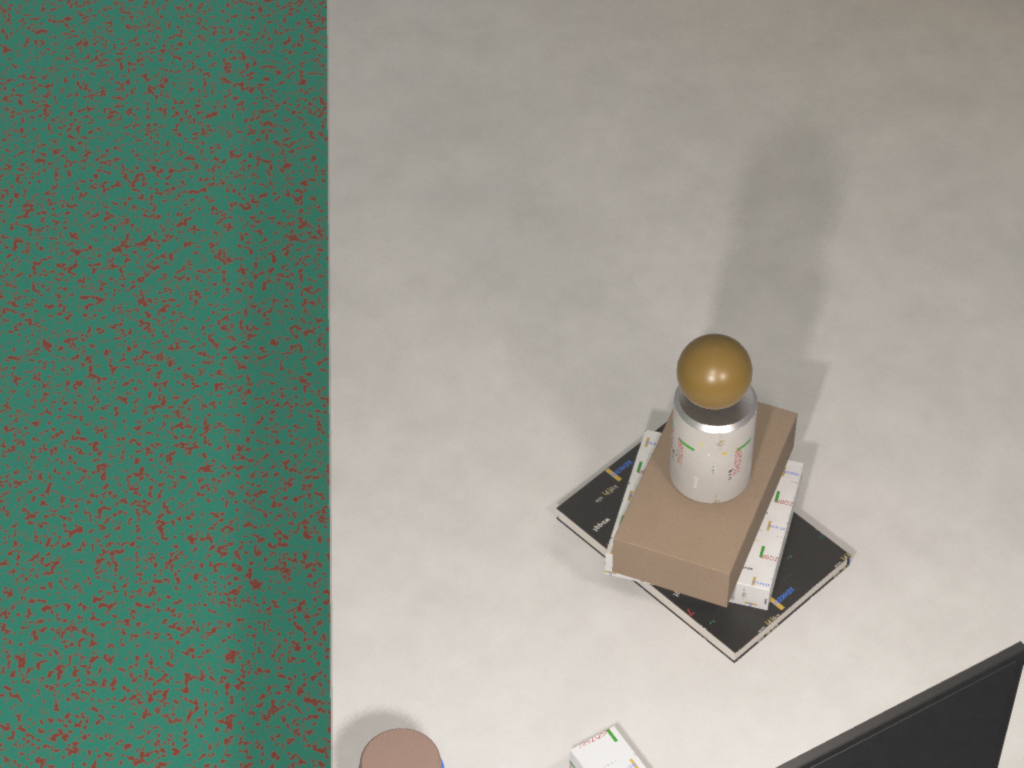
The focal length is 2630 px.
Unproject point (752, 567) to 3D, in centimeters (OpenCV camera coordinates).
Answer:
(22.0, 16.8, 240.7)

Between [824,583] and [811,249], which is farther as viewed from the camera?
[811,249]

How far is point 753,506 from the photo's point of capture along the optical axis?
7.831ft

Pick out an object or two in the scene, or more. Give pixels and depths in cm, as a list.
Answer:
- box [699, 532]: 236.8 cm
- ball [714, 371]: 226.9 cm

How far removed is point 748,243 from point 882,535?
393 millimetres

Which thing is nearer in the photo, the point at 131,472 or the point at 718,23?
the point at 718,23

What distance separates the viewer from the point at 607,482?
98.93 inches

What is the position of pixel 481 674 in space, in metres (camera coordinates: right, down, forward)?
(-0.028, 0.264, 2.393)

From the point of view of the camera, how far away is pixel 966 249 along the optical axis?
2.727 m

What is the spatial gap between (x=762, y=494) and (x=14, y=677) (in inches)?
46.59

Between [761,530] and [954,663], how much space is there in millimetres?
213

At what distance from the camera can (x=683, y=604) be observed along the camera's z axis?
2.421 m

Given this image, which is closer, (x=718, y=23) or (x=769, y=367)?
(x=769, y=367)

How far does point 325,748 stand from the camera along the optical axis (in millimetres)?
3128

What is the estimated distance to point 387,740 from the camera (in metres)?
2.193

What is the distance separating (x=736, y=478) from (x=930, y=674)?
25.4 centimetres

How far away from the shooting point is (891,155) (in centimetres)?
281.7

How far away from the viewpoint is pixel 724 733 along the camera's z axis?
2.350 m
